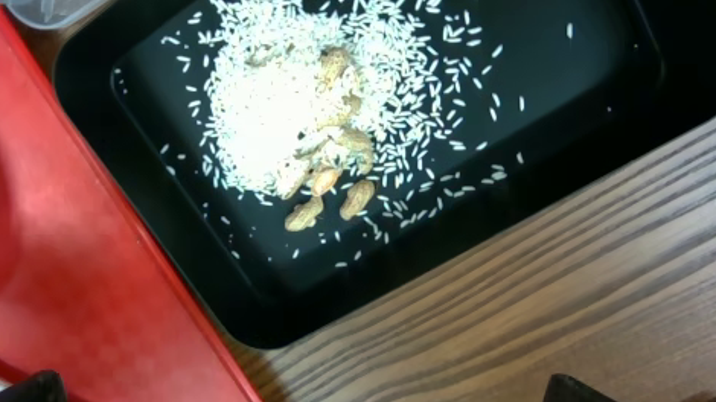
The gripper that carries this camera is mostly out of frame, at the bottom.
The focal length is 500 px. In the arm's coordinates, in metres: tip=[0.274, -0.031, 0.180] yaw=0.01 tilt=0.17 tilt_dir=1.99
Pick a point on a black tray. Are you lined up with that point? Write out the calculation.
Black tray: at (623, 86)
Spot straight below the gripper: (327, 189)
Error right in the picture: about 0.149 m
Error up in the picture: about 0.057 m
Picture right, in the arm's axes = (cos(yaw), sin(yaw)) = (cos(0.01), sin(0.01)) = (1.000, 0.010)
Picture up, in the arm's axes = (-sin(yaw), cos(yaw)) = (-0.010, 1.000)
Move = error right * picture right + error up * picture up = 0.149 * (1.000, 0.010) + 0.057 * (-0.010, 1.000) = (0.148, 0.058) m
New position = tip + move = (0.274, -0.031) + (0.148, 0.058) = (0.422, 0.027) m
Distance to move = sqrt(0.148^2 + 0.058^2) = 0.159 m
Lined up (within 0.02 m)? 0.159 >= 0.02, so no
